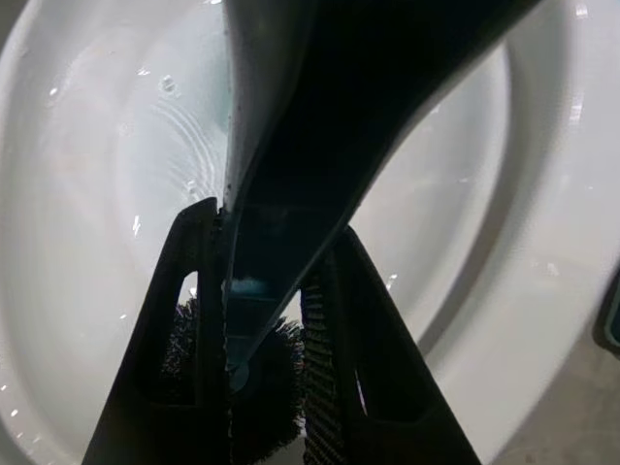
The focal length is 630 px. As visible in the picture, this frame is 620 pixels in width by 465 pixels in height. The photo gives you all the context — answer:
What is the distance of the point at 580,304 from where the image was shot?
0.987 feet

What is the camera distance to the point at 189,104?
0.450 meters

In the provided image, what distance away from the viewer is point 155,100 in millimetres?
429

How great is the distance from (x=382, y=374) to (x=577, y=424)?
2.282 feet

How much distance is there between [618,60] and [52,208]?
312 millimetres

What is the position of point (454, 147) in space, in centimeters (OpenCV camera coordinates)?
(8.4, -5.1, 39.4)

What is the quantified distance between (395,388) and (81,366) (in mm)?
310

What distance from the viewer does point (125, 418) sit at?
7.8 cm

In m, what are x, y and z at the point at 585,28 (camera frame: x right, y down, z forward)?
(0.125, -0.094, 0.316)

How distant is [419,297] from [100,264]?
19.9 centimetres

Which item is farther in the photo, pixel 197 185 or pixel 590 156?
pixel 197 185

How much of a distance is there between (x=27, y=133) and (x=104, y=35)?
0.083m

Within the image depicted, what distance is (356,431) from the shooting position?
82mm

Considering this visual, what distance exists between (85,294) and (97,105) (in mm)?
125

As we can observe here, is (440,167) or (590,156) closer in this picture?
(590,156)

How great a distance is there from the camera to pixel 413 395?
3.43 inches

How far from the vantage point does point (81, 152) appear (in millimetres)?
393

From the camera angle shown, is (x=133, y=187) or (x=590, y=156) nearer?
(x=590, y=156)

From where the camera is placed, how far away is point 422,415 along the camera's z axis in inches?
3.33

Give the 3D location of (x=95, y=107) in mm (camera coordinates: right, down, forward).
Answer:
(-141, -83, 397)

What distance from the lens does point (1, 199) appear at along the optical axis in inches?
13.26
